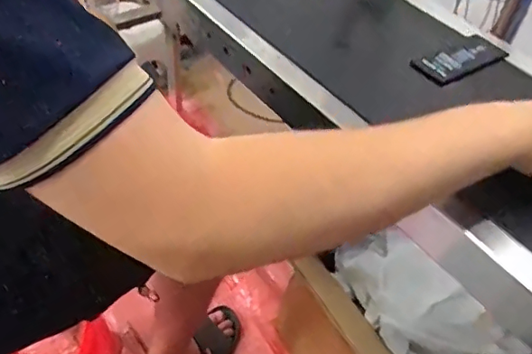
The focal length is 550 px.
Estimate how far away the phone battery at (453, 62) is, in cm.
56.0
